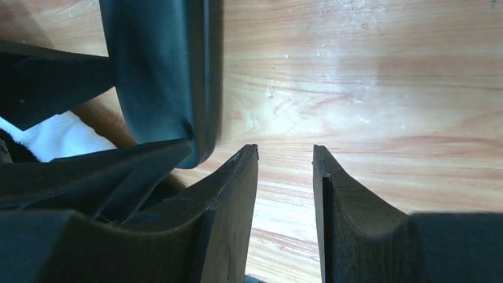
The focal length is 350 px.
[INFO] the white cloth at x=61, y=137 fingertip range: 23.3 cm.
